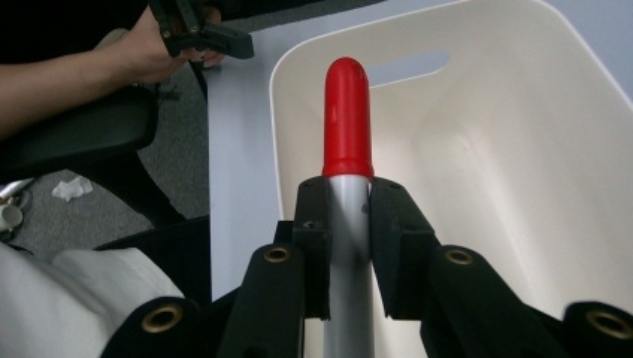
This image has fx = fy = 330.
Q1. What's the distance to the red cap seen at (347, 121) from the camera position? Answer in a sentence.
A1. From where the picture was taken, the red cap seen at (347, 121) is about 12.0 cm away.

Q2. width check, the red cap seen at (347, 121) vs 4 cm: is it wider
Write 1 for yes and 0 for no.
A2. 0

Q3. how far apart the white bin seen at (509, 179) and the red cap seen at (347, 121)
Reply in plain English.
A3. Straight-line distance, the white bin seen at (509, 179) to the red cap seen at (347, 121): 22.5 cm.

